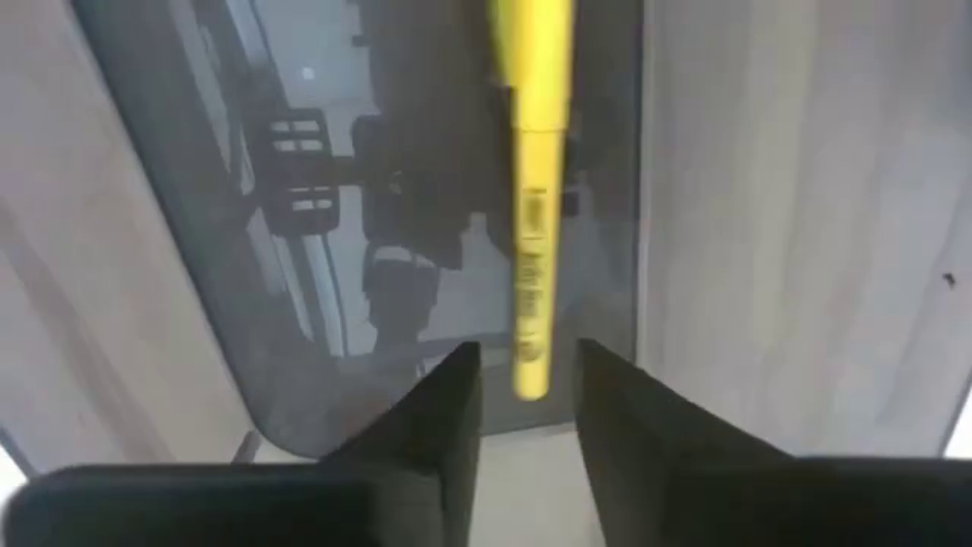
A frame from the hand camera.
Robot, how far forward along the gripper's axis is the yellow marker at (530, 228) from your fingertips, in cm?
Approximately 0.9 cm.
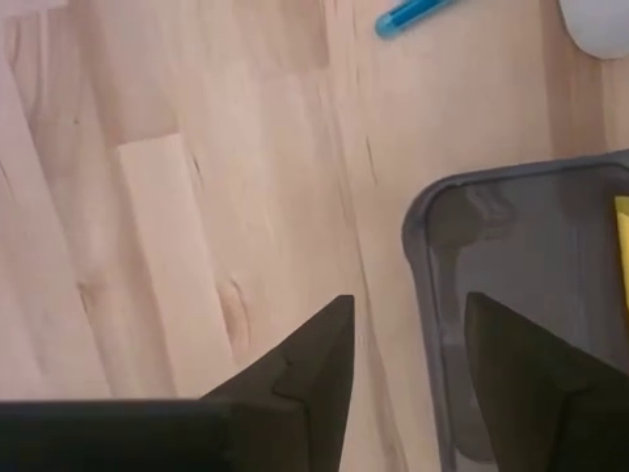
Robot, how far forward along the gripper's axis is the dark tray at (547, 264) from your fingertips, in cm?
Approximately 12.2 cm.
